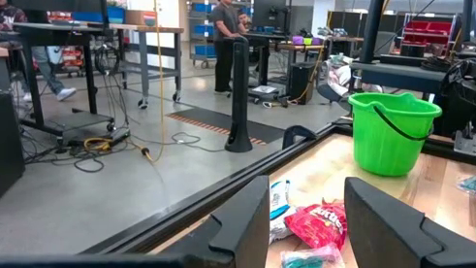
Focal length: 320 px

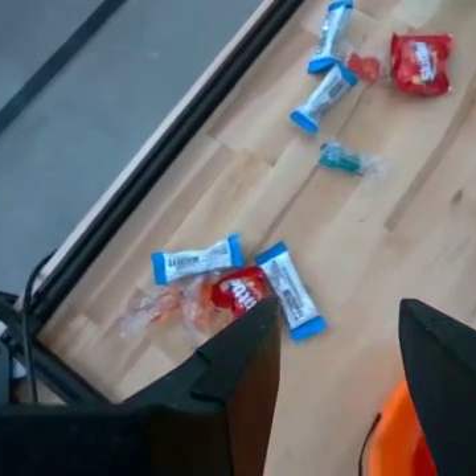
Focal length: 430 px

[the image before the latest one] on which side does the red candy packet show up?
right
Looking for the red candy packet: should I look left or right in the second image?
right
